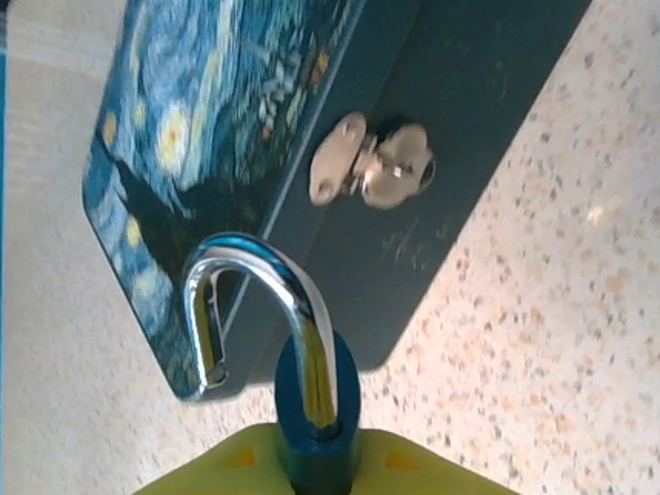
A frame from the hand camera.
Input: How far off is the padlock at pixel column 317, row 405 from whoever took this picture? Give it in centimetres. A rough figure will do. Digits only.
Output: 7
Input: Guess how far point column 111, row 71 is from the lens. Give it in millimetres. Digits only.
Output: 226
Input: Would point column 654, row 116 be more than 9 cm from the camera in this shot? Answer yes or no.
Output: Yes.
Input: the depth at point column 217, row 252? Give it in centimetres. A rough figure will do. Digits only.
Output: 8
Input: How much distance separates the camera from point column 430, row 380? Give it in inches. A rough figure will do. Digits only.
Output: 8
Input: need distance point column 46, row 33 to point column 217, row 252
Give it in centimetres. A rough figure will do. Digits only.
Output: 61
